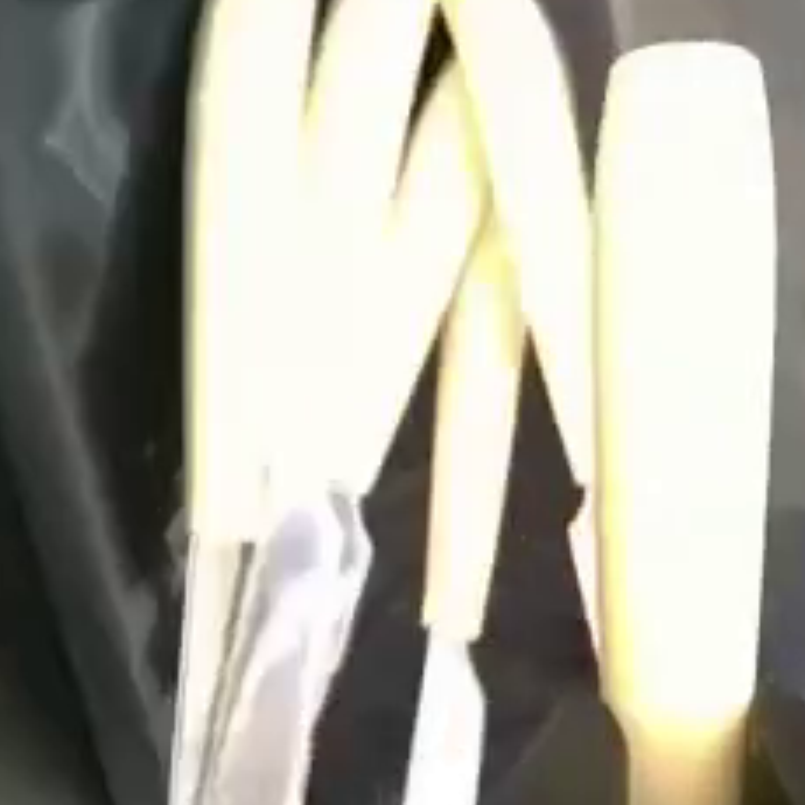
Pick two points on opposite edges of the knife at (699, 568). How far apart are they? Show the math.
Real size ≈ 1.4 cm
Endpoints: (600, 568), (761, 568)
Apparent size = 761 − 600 = 161 px
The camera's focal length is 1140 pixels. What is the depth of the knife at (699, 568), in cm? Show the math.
Depth = focal length × real size ÷ apparent size = 1140 × 1.4 ÷ 161 = 9.9 cm
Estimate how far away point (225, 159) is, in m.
0.191
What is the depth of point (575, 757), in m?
0.089
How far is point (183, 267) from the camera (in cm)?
20.7
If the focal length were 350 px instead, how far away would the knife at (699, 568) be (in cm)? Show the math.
Depth = focal length × real size ÷ apparent size = 350 × 1.4 ÷ 161 = 3.0 cm
